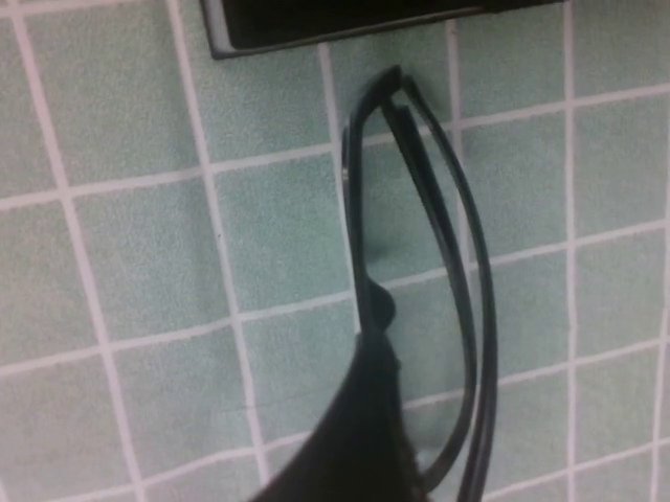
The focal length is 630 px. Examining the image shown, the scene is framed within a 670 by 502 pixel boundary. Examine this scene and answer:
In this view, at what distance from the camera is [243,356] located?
201mm

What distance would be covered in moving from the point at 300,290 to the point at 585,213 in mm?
104

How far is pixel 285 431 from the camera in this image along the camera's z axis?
0.698ft

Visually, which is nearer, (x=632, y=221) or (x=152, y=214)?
(x=152, y=214)

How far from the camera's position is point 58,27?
0.539 ft

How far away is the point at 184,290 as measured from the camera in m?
0.190

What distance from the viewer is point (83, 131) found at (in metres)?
0.172

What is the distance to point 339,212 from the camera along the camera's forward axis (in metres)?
0.197

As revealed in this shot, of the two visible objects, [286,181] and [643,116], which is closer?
[286,181]

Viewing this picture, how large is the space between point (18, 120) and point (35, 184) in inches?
0.68

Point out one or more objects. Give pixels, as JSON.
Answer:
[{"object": "glasses", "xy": [356, 240]}]

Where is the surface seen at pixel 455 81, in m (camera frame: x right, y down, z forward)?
(0.040, -0.055, 0.196)

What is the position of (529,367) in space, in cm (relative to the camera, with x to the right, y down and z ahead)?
(7.4, 4.0, 23.2)

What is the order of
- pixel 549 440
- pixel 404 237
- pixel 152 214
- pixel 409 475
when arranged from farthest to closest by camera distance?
pixel 549 440 > pixel 404 237 > pixel 152 214 > pixel 409 475

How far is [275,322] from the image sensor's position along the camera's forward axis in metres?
0.201

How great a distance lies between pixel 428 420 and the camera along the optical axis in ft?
0.745

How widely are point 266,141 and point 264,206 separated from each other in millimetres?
19

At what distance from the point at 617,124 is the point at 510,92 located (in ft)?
0.139
